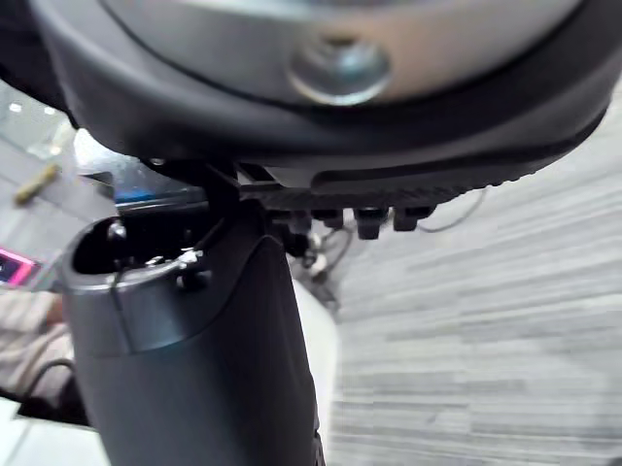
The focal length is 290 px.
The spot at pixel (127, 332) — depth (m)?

0.05 m

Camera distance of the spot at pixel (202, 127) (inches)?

2 in

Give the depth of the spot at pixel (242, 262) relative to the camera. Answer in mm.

61 mm

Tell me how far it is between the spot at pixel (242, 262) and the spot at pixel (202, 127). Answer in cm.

3 cm

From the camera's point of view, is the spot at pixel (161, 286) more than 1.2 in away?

yes

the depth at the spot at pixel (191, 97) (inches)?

2 in

